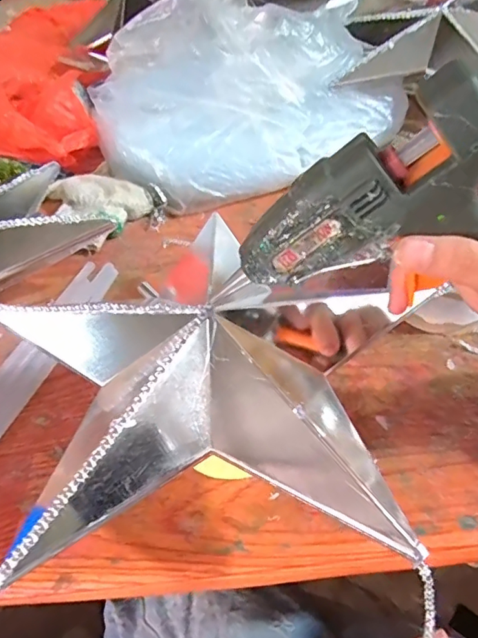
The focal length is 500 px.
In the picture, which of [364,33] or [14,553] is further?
[364,33]

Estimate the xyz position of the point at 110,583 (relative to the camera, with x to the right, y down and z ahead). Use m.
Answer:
(-0.069, 0.142, 0.265)

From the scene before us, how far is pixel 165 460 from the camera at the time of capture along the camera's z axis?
0.223 m

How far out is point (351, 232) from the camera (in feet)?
0.650

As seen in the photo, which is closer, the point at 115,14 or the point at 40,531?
the point at 40,531

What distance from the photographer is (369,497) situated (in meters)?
0.201

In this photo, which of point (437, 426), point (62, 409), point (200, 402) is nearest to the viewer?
point (200, 402)

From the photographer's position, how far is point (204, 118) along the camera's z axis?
0.496 m

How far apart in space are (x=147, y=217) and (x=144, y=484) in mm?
340

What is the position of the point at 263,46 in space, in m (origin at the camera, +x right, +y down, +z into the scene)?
(0.024, -0.258, 0.493)

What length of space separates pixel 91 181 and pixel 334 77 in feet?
0.848

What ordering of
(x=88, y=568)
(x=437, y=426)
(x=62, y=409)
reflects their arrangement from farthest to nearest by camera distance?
(x=62, y=409), (x=437, y=426), (x=88, y=568)

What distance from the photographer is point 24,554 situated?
19.6cm

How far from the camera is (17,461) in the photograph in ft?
1.053

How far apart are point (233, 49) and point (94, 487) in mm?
439

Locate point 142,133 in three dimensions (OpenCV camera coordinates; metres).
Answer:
(-0.093, -0.179, 0.504)

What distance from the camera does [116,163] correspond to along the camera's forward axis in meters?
0.525

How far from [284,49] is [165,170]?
16.7 cm

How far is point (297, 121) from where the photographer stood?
1.619ft

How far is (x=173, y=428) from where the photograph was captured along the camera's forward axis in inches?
8.96

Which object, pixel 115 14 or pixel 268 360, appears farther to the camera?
pixel 115 14

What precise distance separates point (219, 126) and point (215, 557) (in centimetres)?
38.5

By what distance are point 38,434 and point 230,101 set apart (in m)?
0.357
